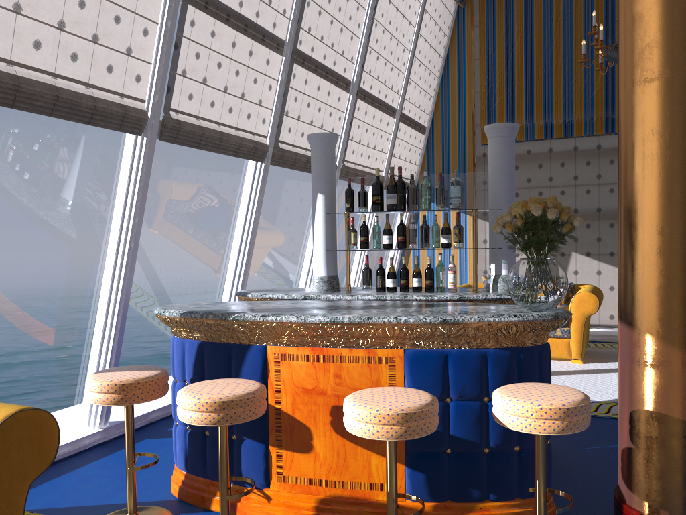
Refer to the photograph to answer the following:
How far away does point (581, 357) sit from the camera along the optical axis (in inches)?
263

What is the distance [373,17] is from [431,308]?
4.72 m

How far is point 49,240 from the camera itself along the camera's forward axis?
2227 centimetres

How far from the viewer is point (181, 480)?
3.31 m

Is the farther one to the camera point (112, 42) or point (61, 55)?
point (112, 42)

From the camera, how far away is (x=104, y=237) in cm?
2363

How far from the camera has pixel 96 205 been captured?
2344 centimetres

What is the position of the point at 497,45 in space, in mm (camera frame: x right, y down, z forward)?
(2107, -3241, 8848)

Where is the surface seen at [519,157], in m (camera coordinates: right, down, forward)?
(2.46, -1.60, 8.94)

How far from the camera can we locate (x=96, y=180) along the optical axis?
2346 centimetres

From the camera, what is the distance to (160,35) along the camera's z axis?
3.95m

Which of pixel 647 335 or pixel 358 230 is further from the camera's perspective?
pixel 358 230

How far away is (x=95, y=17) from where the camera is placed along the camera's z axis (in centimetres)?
347

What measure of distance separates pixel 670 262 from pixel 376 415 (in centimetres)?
145

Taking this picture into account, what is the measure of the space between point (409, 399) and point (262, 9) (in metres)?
3.75

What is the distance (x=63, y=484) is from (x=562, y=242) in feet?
10.4

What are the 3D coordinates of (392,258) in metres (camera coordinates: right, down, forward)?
(0.25, -0.04, 4.09)

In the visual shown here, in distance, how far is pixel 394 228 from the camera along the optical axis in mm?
4195

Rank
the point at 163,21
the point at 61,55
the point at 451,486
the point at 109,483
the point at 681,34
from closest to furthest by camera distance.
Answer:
1. the point at 681,34
2. the point at 451,486
3. the point at 61,55
4. the point at 109,483
5. the point at 163,21

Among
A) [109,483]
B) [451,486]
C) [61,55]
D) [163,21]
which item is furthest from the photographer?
[163,21]

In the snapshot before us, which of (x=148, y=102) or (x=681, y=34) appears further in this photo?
(x=148, y=102)

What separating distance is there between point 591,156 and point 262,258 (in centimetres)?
2125

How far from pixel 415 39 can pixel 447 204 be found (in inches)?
182
